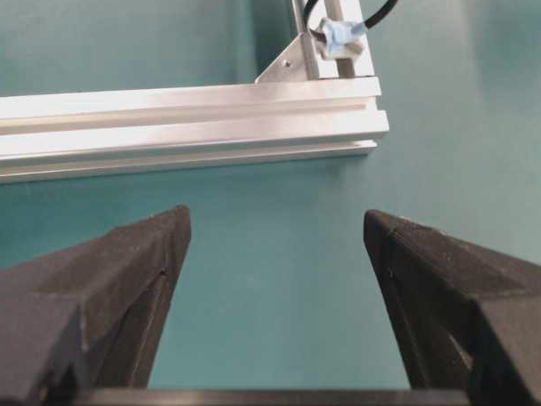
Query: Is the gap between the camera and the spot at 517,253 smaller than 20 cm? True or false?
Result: false
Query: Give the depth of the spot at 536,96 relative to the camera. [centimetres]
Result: About 33 cm.
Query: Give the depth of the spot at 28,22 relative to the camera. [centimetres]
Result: I'd estimate 29 cm.
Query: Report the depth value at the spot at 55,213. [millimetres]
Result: It's 264 mm away.
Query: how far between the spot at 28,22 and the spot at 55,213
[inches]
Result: I get 4 in.
